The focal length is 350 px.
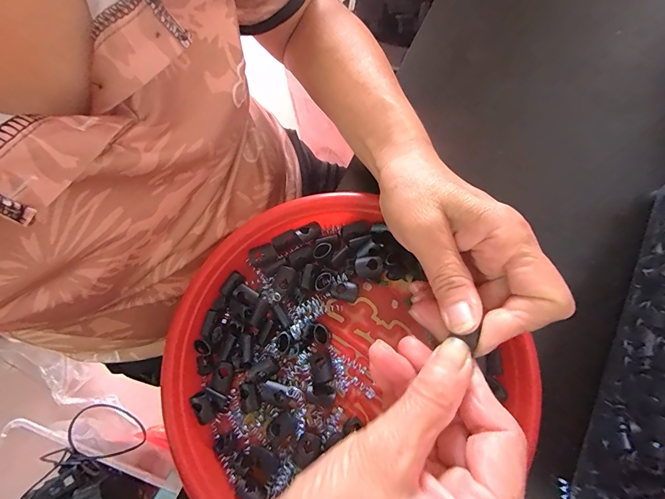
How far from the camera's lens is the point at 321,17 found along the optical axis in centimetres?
28.9

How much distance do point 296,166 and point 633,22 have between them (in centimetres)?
33.9

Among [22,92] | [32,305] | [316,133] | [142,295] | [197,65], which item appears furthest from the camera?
[316,133]

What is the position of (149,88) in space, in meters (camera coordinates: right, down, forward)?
(-0.106, -0.094, 0.200)

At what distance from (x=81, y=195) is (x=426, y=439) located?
8.53 inches

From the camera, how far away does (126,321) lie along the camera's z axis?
29.2 cm

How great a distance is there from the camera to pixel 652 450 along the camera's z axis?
0.182 meters

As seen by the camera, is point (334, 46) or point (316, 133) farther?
point (316, 133)

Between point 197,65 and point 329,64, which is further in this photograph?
point 329,64

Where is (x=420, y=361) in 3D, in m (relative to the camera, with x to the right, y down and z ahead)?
(0.044, 0.055, 0.175)

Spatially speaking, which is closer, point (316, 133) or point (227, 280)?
point (227, 280)

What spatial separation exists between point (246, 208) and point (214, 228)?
3.8 cm

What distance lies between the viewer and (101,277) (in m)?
0.226

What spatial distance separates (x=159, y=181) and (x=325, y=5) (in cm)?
20.6

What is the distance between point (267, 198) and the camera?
1.042 feet

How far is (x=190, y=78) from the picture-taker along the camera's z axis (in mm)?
229

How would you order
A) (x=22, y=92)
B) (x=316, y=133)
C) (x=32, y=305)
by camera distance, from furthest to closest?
(x=316, y=133) > (x=32, y=305) > (x=22, y=92)

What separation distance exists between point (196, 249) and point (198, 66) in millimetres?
132

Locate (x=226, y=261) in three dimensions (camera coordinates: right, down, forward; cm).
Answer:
(-8.0, 0.9, 26.5)

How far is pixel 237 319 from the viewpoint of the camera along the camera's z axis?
25.8cm

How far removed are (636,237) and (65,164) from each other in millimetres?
389

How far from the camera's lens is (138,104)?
0.200m

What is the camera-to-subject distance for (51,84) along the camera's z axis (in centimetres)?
16.9
